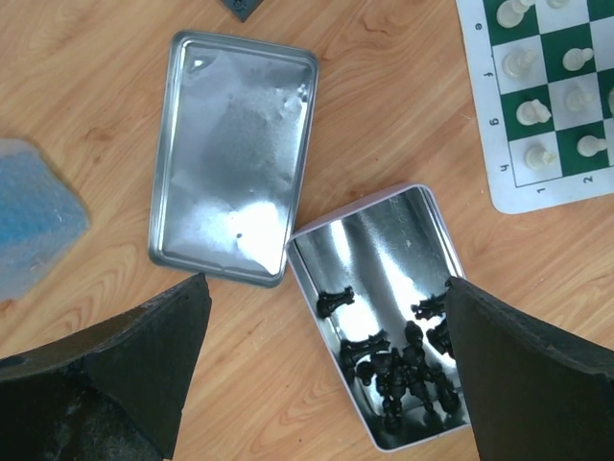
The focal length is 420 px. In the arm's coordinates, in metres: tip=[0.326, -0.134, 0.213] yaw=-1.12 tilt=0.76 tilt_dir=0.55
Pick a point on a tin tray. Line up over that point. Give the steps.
Tin tray: pixel (243, 82)
Spot straight below the gripper: (349, 224)
Offset right in the picture ~ -0.086 m
Offset up in the picture ~ 0.114 m
Picture right, in the arm's axes = (cos(yaw), sin(yaw)) = (cos(-1.12), sin(-1.12)) = (0.436, -0.900)
Picture up, in the arm's axes = (-sin(yaw), cos(yaw)) = (0.900, 0.436)
Move = offset right * picture right + offset up * picture up = -0.086 * (0.436, -0.900) + 0.114 * (0.900, 0.436) = (0.065, 0.127) m
Goal = tip + move = (0.326, -0.134) + (0.065, 0.127) = (0.391, -0.007) m
Distance to move = sqrt(0.065**2 + 0.127**2) = 0.143 m
Already lined up (within 0.02 m)? 0.143 >= 0.02, so no
